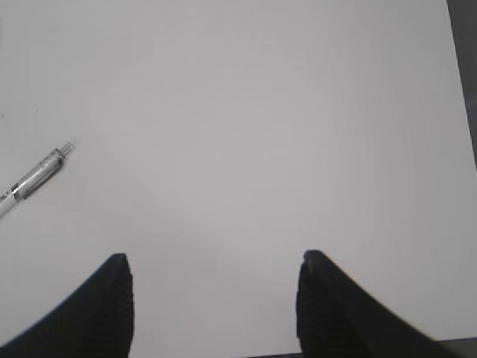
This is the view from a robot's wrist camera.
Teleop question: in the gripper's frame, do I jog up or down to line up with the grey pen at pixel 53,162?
down

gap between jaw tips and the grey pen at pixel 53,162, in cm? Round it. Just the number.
29

